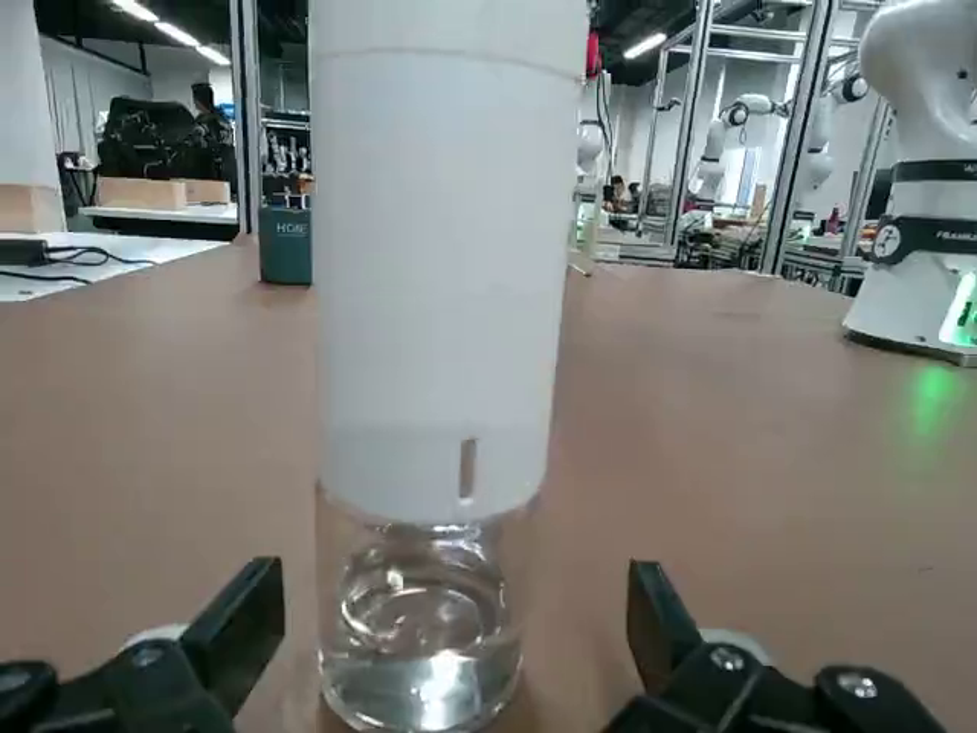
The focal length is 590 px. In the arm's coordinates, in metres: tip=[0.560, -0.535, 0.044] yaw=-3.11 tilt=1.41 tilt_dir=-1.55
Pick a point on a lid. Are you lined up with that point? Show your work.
Lid: at (444, 258)
Spot straight below the gripper: (452, 715)
Error right in the picture ≈ -0.006 m
Error up in the picture ≈ -0.013 m, after correcting for the viewing angle (in raw pixels, the point is above the landing spot)
Picture right, in the arm's axes = (cos(yaw), sin(yaw)) = (cos(-3.11), sin(-3.11)) = (-1.000, -0.032)
Picture up, in the arm's axes = (-sin(yaw), cos(yaw)) = (0.032, -1.000)
Move = error right * picture right + error up * picture up = -0.006 * (-1.000, -0.032) + (-0.013) * (0.032, -1.000) = (0.006, 0.013) m
Goal = tip + move = (0.560, -0.535) + (0.006, 0.013) = (0.566, -0.522) m
Length of the move = sqrt(0.006^2 + 0.013^2) = 0.014 m
Lined up (within 0.02 m)? 0.014 < 0.02, so yes
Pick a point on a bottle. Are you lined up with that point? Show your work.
Bottle: at (422, 626)
Spot straight below the gripper: (452, 715)
Error right in the picture ≈ -0.008 m
Error up in the picture ≈ -0.010 m, after correcting for the viewing angle (in raw pixels, the point is above the landing spot)
Picture right, in the arm's axes = (cos(yaw), sin(yaw)) = (cos(-3.11), sin(-3.11)) = (-1.000, -0.032)
Picture up, in the arm's axes = (-sin(yaw), cos(yaw)) = (0.032, -1.000)
Move = error right * picture right + error up * picture up = -0.008 * (-1.000, -0.032) + (-0.010) * (0.032, -1.000) = (0.008, 0.010) m
Goal = tip + move = (0.560, -0.535) + (0.008, 0.010) = (0.568, -0.525) m
Length of the move = sqrt(0.008^2 + 0.010^2) = 0.013 m
Lined up (within 0.02 m)? 0.013 < 0.02, so yes
